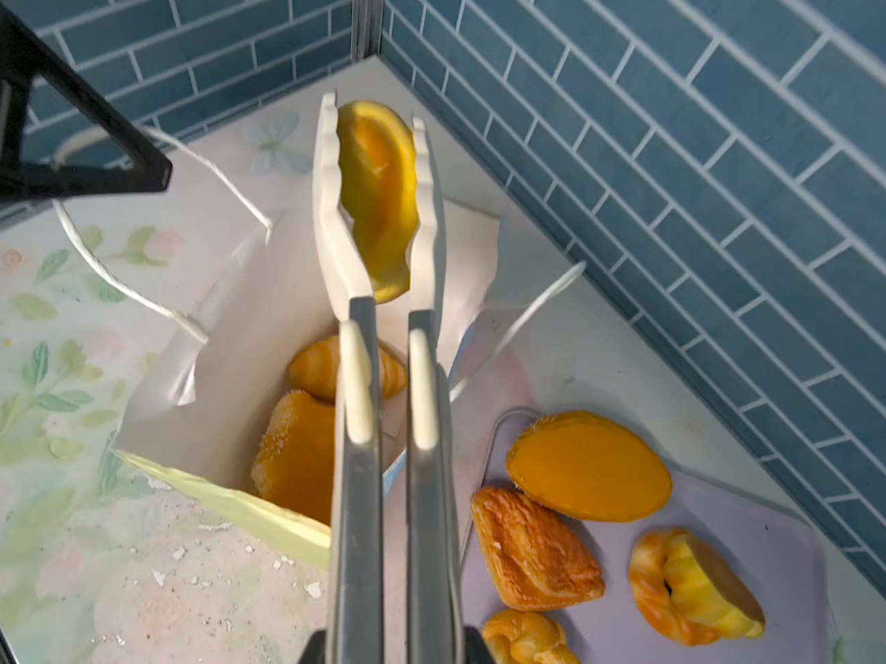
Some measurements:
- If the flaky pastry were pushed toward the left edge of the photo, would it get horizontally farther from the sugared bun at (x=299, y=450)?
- No
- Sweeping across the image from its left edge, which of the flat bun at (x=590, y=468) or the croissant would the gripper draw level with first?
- The croissant
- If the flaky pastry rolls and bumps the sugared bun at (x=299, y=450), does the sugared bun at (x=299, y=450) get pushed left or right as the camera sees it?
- Left
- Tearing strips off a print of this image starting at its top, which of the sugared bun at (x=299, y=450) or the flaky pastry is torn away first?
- The sugared bun
